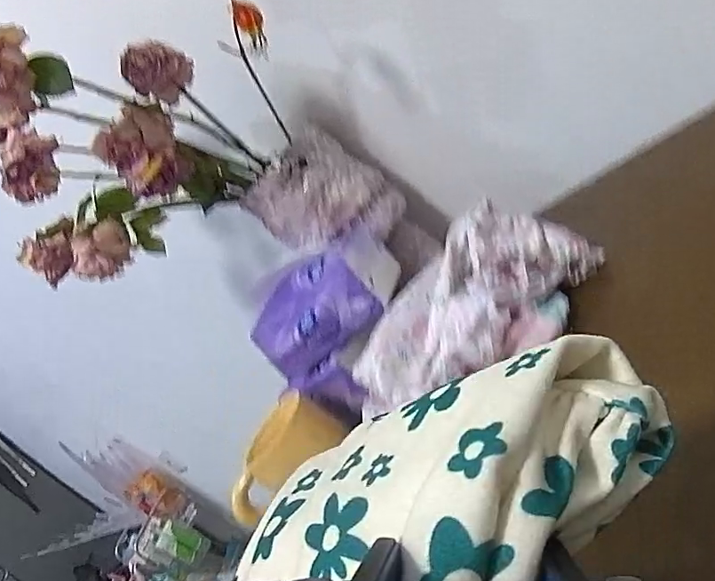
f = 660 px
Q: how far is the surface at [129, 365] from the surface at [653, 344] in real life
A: Around 1.327 meters.
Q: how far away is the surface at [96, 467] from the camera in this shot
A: Roughly 2.196 meters.
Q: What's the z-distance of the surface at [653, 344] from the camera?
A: About 0.366 meters.
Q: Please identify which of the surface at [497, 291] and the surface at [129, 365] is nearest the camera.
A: That would be the surface at [497, 291].
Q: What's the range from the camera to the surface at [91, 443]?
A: 2.072 meters or so.
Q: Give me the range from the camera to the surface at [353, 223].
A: Roughly 0.699 meters.
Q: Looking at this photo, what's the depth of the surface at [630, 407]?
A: That's 0.127 meters.
